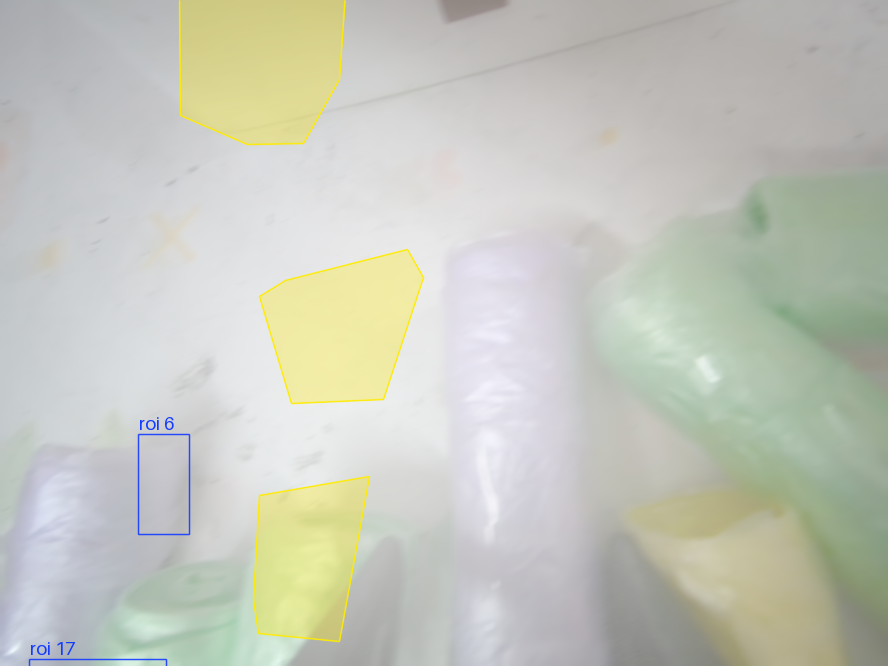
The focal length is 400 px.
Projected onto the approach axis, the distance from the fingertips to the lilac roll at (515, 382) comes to 14 mm.
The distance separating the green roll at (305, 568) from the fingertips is 45 mm.
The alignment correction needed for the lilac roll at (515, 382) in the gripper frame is 2 mm to the right and 35 mm up.
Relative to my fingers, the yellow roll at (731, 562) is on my right.
